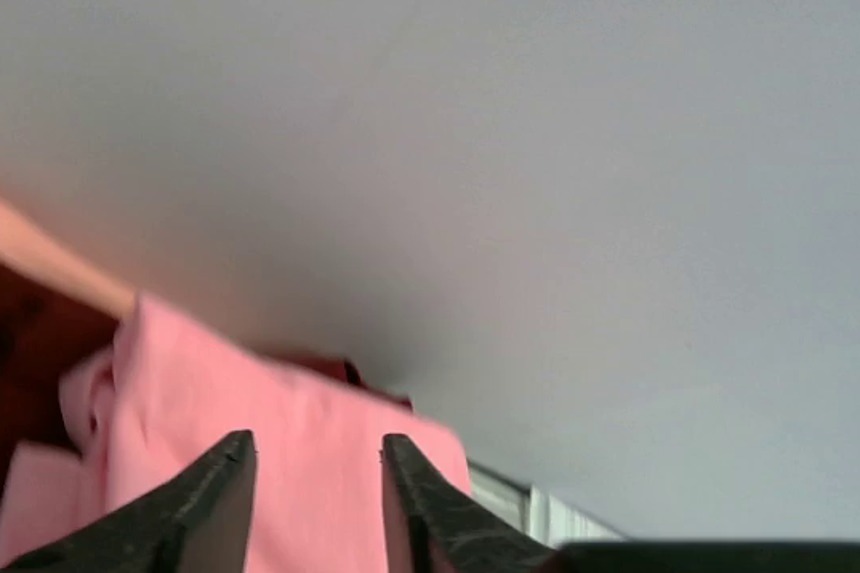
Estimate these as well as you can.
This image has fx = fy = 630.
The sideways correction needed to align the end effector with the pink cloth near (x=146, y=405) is 6 cm to the left.
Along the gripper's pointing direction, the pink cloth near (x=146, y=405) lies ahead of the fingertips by 4 cm.
